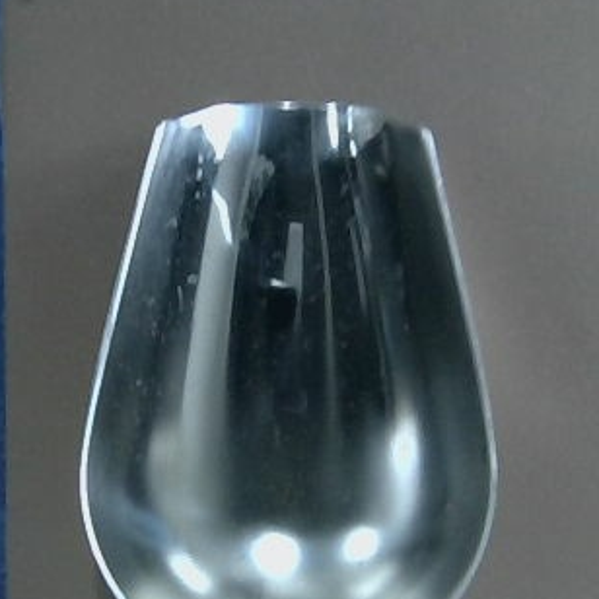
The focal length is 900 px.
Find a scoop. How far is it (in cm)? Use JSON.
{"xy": [292, 465], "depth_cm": 20.7}
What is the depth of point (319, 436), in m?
0.21
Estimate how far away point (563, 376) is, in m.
0.23
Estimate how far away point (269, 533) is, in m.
0.21
